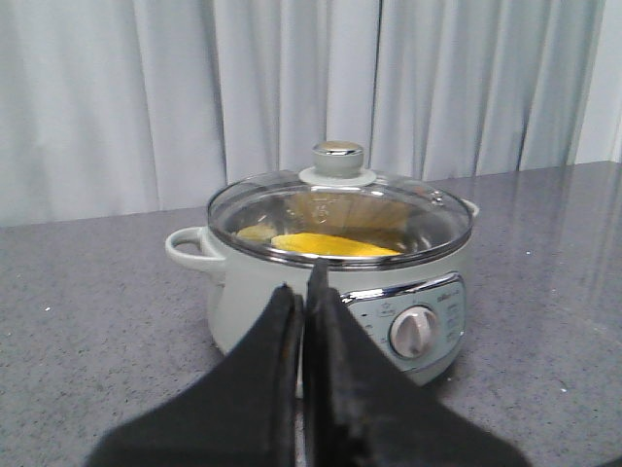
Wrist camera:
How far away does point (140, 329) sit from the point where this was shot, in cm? 49.2 centimetres
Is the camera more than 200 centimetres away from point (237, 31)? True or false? False
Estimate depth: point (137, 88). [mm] 731 millimetres
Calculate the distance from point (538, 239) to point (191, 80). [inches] 23.0 inches
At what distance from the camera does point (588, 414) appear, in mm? 386 millimetres
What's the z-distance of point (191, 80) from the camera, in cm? 75.7 centimetres
